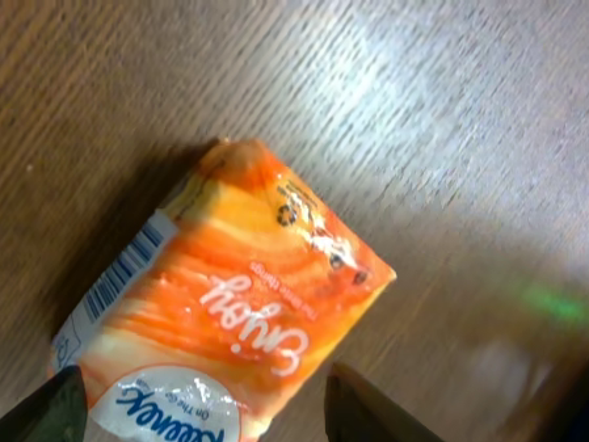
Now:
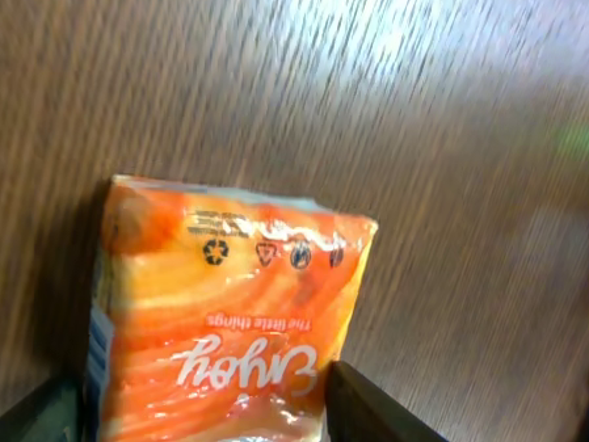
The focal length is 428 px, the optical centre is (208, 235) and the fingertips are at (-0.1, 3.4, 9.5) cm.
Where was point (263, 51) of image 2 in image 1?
[351, 149]
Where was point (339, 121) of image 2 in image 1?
[384, 217]
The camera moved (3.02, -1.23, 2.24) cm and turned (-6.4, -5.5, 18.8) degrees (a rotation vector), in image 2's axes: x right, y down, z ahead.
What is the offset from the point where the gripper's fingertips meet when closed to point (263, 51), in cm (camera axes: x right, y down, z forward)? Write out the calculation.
Same point in image 1: (351, 149)
Lens distortion: small
With the camera's turn undone = (351, 149) rotated by (6.4, 5.5, -18.8) degrees = (357, 43)
Parallax in x = 357 − 263 = 94 px
Pixels from centre = 357 − 208 = 149 px
Depth = (focal length × move right − pixels from centre × move ahead) / parallax = (428 × 3.02 − 149 × 2.24) / 94 = (1292.56 − 333.76) / 94 = 958.8 / 94 = 10.2 cm
Right of the camera = (x − centre x) × depth / focal length = (263 − 208) × 10.2 / 428 = 1.3 cm
Down from the camera = (y − centre y) × depth / focal length = (51 − 235) × 10.2 / 428 = -4.4 cm
From the fingertips = (right, down, depth) − fingertips = (1.3, -4.4, 10.2) − (-0.1, 3.4, 9.5) = (1.4, -7.8, 0.7) cm
Is that point where the fingertips would close? no
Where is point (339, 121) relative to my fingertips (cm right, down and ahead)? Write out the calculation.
Same point in image 1: (384, 217)
Lens distortion: small
With the camera's turn undone = (384, 217) rotated by (6.4, 5.5, -18.8) degrees = (413, 101)
Parallax in x = 413 − 339 = 74 px
Pixels from centre = 413 − 208 = 205 px
Depth = (focal length × move right − pixels from centre × move ahead) / parallax = (428 × 3.02 − 205 × 2.24) / 74 = (1292.56 − 459.2) / 74 = 833.36 / 74 = 11.3 cm
Right of the camera = (x − centre x) × depth / focal length = (339 − 208) × 11.3 / 428 = 3.5 cm
Down from the camera = (y − centre y) × depth / focal length = (121 − 235) × 11.3 / 428 = -3.0 cm
From the fingertips = (right, down, depth) − fingertips = (3.5, -3.0, 11.3) − (-0.1, 3.4, 9.5) = (3.6, -6.4, 1.8) cm
Is that point where the fingertips would close? no
